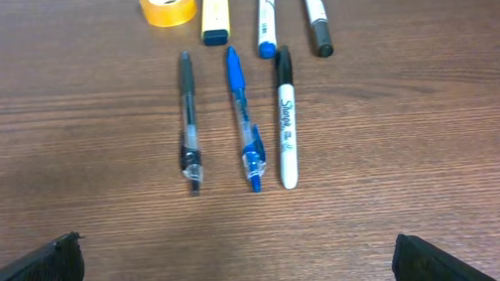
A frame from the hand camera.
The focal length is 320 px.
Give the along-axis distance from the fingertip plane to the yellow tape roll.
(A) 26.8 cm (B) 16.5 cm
(A) 26.8 cm
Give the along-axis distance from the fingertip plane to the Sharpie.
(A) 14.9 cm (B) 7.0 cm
(A) 14.9 cm
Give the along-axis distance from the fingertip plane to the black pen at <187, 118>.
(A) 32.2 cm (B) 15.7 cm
(B) 15.7 cm
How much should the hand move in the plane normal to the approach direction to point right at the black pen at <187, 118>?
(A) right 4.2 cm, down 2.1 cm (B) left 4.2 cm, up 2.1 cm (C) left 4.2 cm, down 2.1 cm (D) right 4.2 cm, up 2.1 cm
(C) left 4.2 cm, down 2.1 cm
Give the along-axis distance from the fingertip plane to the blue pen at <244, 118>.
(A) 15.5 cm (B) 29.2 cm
(A) 15.5 cm
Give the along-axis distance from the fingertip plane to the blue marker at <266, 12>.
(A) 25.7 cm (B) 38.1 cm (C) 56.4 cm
(A) 25.7 cm
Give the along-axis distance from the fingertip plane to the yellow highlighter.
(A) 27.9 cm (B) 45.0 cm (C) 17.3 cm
(A) 27.9 cm
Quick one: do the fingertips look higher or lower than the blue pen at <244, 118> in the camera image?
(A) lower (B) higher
(A) lower
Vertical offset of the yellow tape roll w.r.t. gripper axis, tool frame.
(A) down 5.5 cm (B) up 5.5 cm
(B) up 5.5 cm
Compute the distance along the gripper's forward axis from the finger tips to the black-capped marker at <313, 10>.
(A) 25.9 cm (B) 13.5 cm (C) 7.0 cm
(A) 25.9 cm
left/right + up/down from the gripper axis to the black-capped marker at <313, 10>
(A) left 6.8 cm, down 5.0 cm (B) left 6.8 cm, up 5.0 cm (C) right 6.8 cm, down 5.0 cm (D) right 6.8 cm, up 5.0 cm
(D) right 6.8 cm, up 5.0 cm
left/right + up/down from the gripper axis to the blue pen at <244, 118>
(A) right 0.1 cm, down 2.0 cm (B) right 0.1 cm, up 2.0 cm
(A) right 0.1 cm, down 2.0 cm
